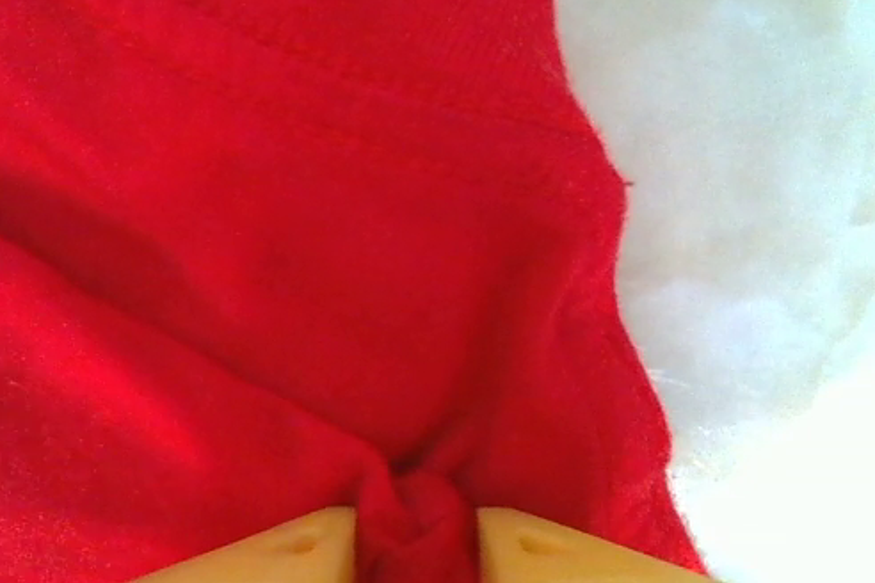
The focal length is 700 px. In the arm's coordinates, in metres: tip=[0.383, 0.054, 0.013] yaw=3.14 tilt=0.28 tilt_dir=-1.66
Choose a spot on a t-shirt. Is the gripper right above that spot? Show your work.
T-shirt: at (203, 235)
Where the gripper would land: (421, 541)
Offset right in the picture ≈ -0.026 m
Offset up in the picture ≈ 0.041 m
Picture right, in the arm's axes = (cos(yaw), sin(yaw)) = (cos(3.14), sin(3.14)) = (-1.000, 0.002)
Picture up, in the arm's axes = (-sin(yaw), cos(yaw)) = (-0.002, -1.000)
Move = offset right × picture right + offset up × picture up = -0.026 × (-1.000, 0.002) + 0.041 × (-0.002, -1.000) = (0.026, -0.041) m
New position = tip + move = (0.383, 0.054) + (0.026, -0.041) = (0.409, 0.013) m
Length of the move = √(0.026² + (-0.041)²) = 0.049 m
Lined up (within 0.02 m)? 0.049 ≥ 0.02, so no
